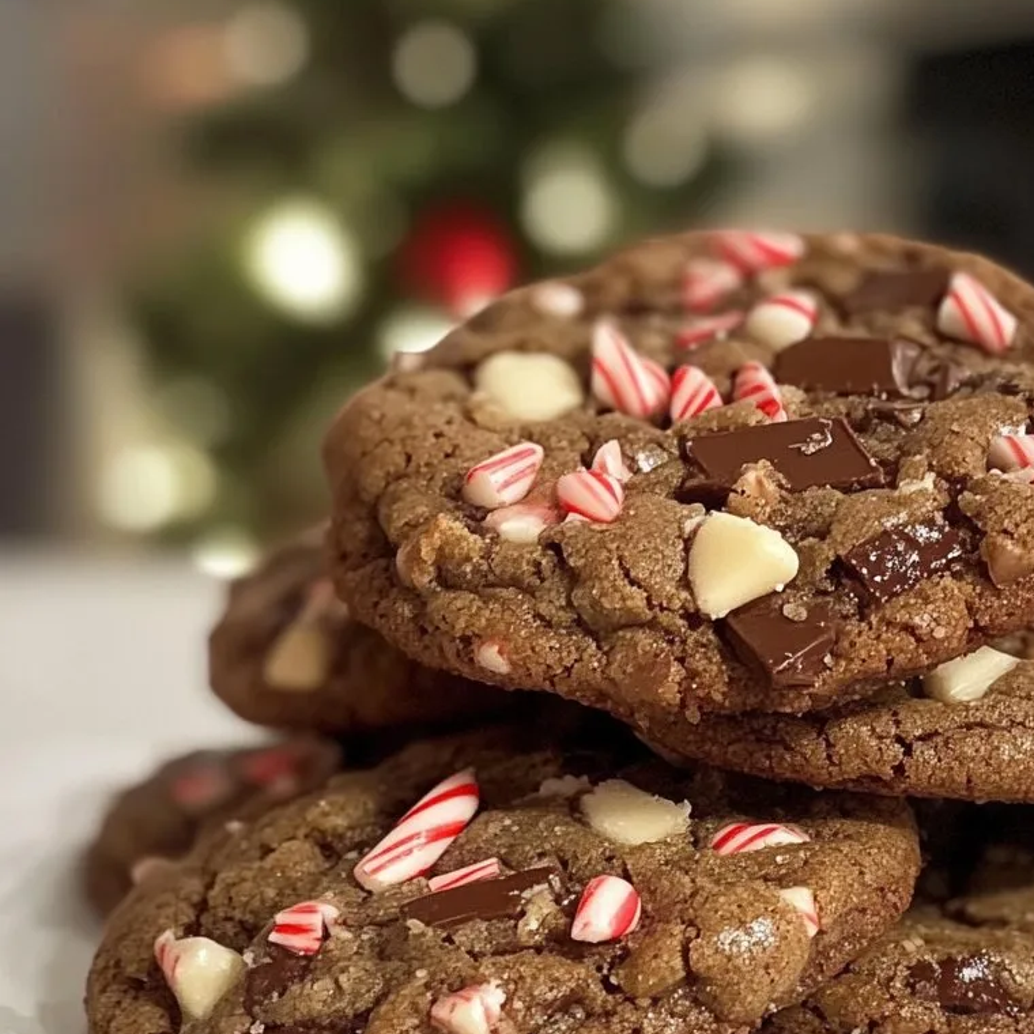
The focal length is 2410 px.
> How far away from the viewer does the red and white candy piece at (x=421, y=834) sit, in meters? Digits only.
0.251
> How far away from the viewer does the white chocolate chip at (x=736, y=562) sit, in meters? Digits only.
0.239
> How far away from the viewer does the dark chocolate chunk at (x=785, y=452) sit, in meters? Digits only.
0.250
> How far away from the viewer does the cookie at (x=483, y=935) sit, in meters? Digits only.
0.236
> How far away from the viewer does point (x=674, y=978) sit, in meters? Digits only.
0.230
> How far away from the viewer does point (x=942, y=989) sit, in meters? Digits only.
0.249
